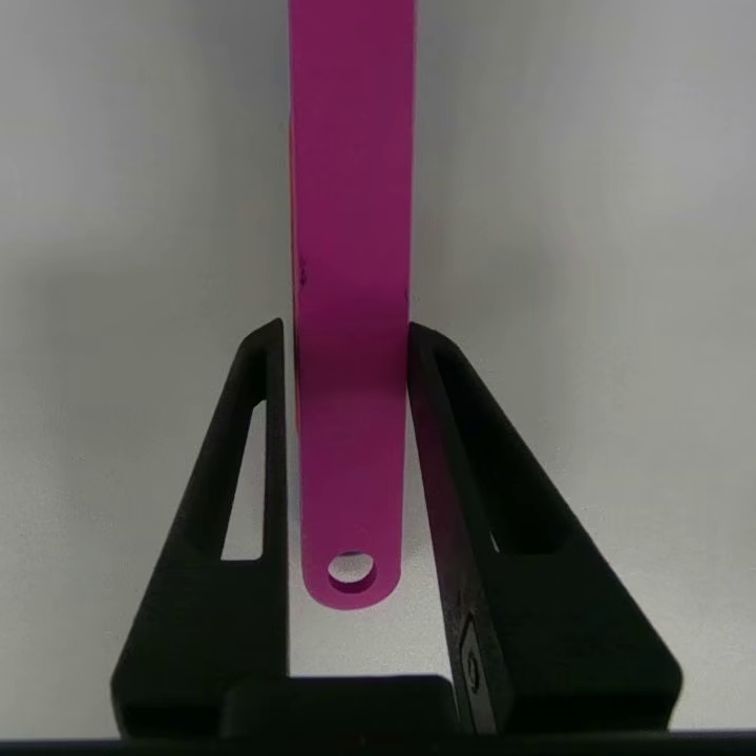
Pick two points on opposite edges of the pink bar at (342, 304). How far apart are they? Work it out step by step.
Real size ≈ 1.9 cm
Opposite edges: (295, 304), (407, 304)
Size in pixels = 407 − 295 = 112 px
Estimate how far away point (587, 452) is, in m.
0.148
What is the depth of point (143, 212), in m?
0.131
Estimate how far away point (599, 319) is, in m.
0.142
